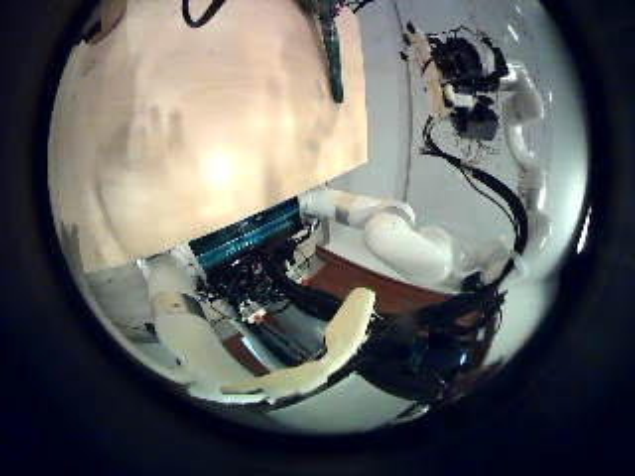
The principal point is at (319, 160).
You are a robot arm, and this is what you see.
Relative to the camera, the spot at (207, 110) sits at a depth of 8.3 inches.
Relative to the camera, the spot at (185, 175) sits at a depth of 7.5 inches.
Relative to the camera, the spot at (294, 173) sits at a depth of 15.0 inches.
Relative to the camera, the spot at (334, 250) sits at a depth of 58.8 inches.
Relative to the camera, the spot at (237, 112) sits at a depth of 10.0 inches.
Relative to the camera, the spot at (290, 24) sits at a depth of 12.2 inches.
